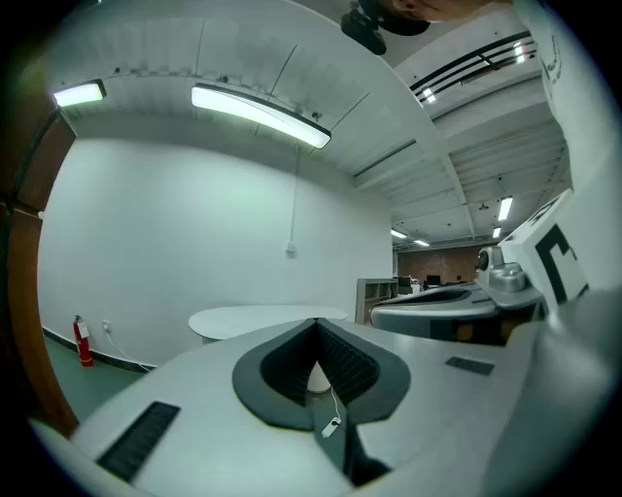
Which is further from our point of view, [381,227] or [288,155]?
[381,227]

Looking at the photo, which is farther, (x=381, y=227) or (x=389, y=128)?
(x=381, y=227)

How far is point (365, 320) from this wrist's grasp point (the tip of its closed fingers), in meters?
2.029

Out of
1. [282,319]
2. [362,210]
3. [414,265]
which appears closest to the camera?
[282,319]

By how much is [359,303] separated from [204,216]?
6.477 feet

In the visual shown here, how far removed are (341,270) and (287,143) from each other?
5.585 feet

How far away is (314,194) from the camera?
168.5 cm

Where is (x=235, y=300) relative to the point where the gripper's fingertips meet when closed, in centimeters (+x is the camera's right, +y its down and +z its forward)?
(-67.5, 40.6, 104.6)

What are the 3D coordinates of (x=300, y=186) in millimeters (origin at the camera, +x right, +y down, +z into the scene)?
(-129, -702, 1599)

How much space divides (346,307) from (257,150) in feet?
6.976

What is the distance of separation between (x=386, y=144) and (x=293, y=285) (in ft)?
6.206

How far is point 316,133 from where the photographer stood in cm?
103.0

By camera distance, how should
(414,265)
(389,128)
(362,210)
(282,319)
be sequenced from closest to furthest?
1. (282,319)
2. (389,128)
3. (362,210)
4. (414,265)

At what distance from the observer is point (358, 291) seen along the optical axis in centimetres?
186.1

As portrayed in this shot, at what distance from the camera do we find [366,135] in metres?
1.313

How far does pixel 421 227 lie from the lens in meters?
3.928

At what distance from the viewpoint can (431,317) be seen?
0.079 meters

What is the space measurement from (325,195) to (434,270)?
5.837m

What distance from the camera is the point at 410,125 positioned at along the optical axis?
0.907 meters

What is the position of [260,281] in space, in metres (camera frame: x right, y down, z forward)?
(-0.471, 0.313, 1.289)

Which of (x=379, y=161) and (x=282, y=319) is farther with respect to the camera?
(x=379, y=161)

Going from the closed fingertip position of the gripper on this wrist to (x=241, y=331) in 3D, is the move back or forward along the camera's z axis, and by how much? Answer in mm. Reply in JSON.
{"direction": "forward", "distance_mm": 574}

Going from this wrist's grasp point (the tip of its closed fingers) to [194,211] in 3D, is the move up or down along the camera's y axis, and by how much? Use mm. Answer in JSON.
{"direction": "up", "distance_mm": 373}

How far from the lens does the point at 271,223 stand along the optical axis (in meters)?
1.395

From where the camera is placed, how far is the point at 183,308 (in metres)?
0.923

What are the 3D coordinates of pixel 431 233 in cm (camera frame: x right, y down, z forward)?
(409.9, -50.6, 423.8)

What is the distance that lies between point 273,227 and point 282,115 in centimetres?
97.6
